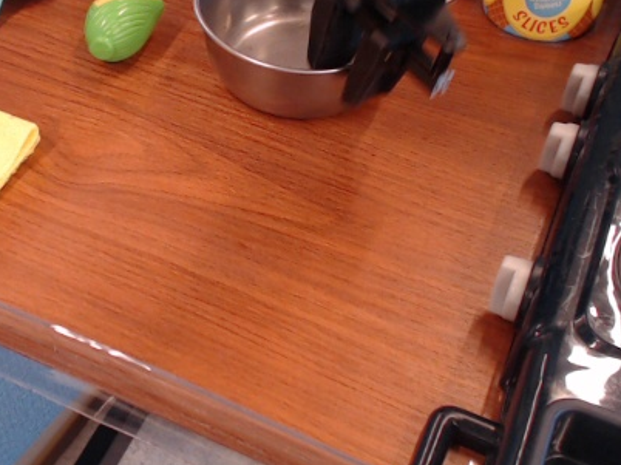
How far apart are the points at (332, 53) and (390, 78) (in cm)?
3.3
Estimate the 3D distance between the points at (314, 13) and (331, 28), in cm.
1.1
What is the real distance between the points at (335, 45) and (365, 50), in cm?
3.9
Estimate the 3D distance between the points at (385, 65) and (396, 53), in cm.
0.7
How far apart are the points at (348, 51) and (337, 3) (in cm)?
4.3
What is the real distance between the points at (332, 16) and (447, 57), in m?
0.065
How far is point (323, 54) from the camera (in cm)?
47.1
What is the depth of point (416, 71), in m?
0.423
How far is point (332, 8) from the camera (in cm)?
44.6
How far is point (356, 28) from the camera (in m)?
0.470
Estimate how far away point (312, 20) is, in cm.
46.0
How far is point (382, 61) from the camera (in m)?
0.427
